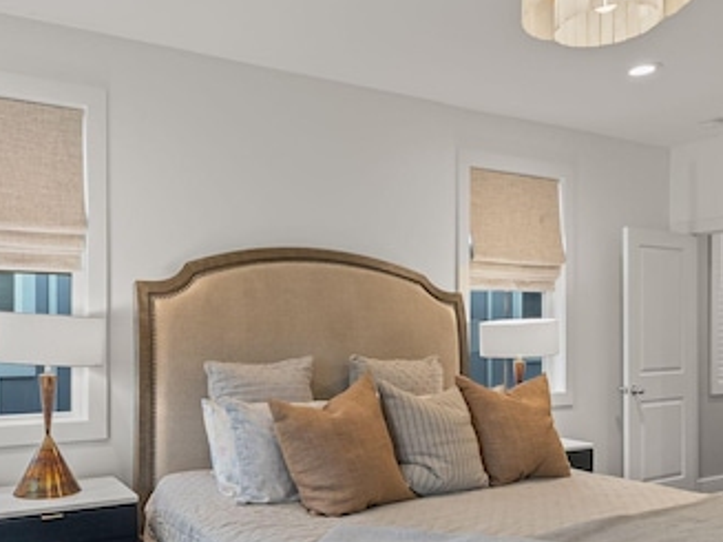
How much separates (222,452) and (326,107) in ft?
6.76

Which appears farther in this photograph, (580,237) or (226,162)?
(580,237)

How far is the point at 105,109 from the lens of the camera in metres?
3.21

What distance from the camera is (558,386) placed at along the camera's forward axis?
16.1 feet

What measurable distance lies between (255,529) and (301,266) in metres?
1.67

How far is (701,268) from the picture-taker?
5765 millimetres

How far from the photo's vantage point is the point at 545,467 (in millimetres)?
3186

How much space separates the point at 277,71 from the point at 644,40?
71.3 inches

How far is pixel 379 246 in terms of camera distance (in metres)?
4.11

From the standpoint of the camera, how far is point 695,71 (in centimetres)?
410

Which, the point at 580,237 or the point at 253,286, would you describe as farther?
the point at 580,237

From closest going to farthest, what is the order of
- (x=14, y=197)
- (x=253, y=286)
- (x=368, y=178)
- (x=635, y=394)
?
(x=14, y=197), (x=253, y=286), (x=368, y=178), (x=635, y=394)

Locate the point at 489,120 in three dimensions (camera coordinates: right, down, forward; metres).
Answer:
(0.79, -0.95, 4.69)

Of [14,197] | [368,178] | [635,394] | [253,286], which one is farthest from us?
[635,394]

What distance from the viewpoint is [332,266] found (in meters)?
3.79

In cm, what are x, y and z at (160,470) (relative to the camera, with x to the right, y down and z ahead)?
(-94, 92, 306)

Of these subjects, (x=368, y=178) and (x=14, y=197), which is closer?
(x=14, y=197)

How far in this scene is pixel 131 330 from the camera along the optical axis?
3.19 m

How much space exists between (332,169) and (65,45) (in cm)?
152

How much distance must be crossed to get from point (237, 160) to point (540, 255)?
88.5 inches

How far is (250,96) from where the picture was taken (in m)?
3.68

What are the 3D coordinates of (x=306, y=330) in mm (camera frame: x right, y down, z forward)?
(-299, 315, 3574)

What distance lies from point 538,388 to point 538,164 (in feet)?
6.45
